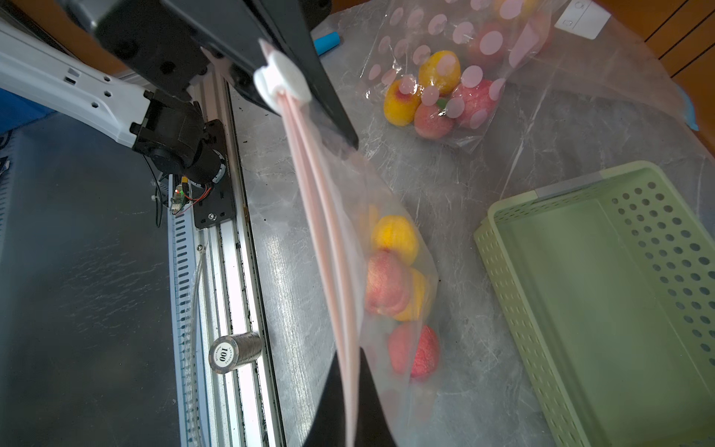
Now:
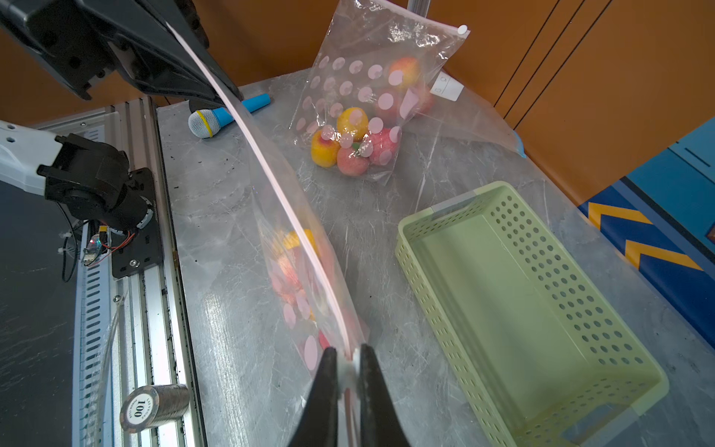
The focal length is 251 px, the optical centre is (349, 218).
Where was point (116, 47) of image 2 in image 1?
moved
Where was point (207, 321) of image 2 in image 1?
[275, 280]
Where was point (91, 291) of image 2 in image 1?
[179, 238]
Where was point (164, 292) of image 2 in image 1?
[238, 246]
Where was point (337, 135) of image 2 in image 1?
[419, 89]
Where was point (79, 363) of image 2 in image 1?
[175, 298]
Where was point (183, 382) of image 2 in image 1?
[256, 330]
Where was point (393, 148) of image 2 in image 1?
[491, 107]
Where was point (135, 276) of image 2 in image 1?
[213, 228]
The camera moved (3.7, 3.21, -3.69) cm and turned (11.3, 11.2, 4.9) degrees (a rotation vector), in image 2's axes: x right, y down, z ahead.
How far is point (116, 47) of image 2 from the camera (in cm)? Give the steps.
Same point in image 1: it moved, so can't triangulate
Depth by eye: about 15.2 cm
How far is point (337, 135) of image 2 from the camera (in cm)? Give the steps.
Same point in image 1: (419, 89)
Lens distortion: small, but non-square pixels can throw off triangulation
Depth by eye: about 45.7 cm
